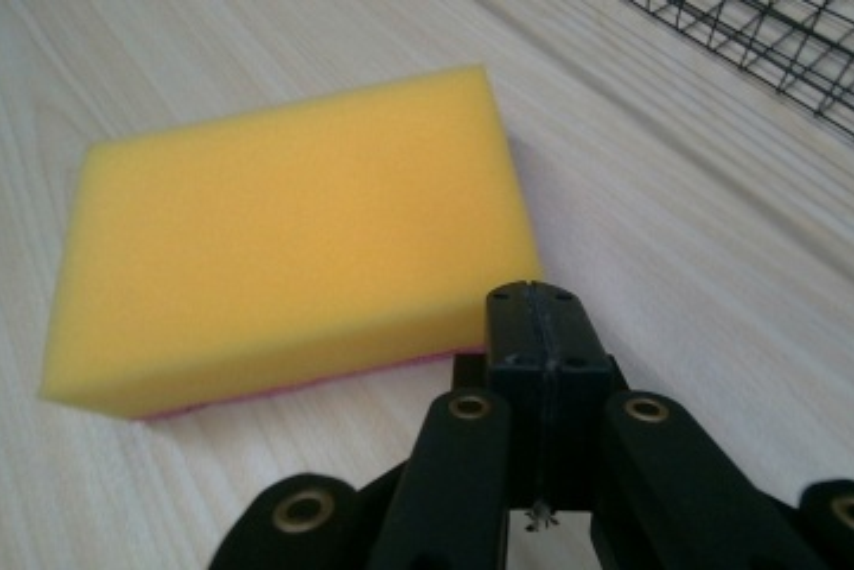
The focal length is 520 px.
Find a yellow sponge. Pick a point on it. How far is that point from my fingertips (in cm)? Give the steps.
Where the fingertips would meet: pixel (516, 314), depth ≈ 11.2 cm
Yellow sponge: pixel (300, 233), depth ≈ 11.7 cm
Forward = object depth − fingertip depth = 11.7 − 11.2 = 0.5 cm
Right of the fingertips ≈ -4.9 cm
Down from the fingertips ≈ -1.8 cm
Total distance = √(forward² + right² + down²) = √(0.5² + (-4.9)² + (-1.8)²) = 5.2 cm
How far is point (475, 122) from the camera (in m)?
0.126
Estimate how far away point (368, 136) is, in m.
0.127
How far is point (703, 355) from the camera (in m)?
0.126
